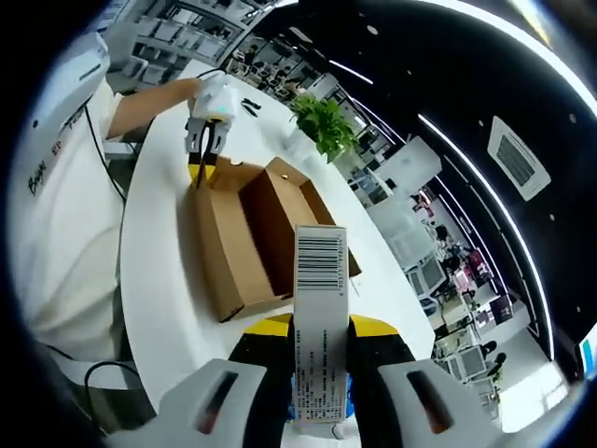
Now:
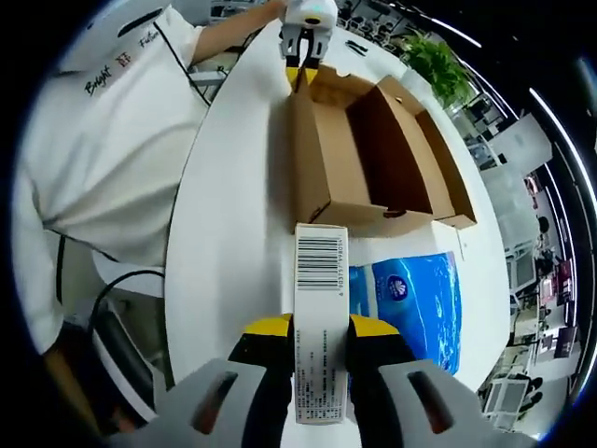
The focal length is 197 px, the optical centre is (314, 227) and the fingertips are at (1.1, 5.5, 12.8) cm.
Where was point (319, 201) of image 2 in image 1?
[232, 299]
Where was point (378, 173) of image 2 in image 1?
[270, 252]
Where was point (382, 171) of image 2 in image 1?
[274, 250]
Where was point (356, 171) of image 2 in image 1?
[253, 255]
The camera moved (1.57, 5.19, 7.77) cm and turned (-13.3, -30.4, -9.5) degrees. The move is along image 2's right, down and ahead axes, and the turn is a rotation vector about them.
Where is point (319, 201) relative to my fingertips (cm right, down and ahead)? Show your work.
In image 1: (232, 299)
Lens distortion: too large to triangulate
Estimated depth ≈ 17.8 cm
Right of the camera = (x - centre x) × depth / focal length = (319 - 314) × 17.8 / 197 = 0.5 cm
Down from the camera = (y - centre y) × depth / focal length = (201 - 227) × 17.8 / 197 = -2.3 cm
Offset = (right, down, depth) - fingertips = (0.5, -2.3, 17.8) - (1.1, 5.5, 12.8) = (-0.6, -7.8, 5.0) cm
Between the fingers? no
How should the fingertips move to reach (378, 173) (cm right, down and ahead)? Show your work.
In image 1: (270, 252)
Lens distortion: too large to triangulate
Estimated depth ≈ 31.8 cm
Right of the camera ≈ 11.0 cm
Down from the camera ≈ -9.4 cm
Offset = (right, down, depth) - fingertips = (11.0, -9.4, 31.8) - (1.1, 5.5, 12.8) = (9.9, -14.9, 19.0) cm
Between the fingers? no
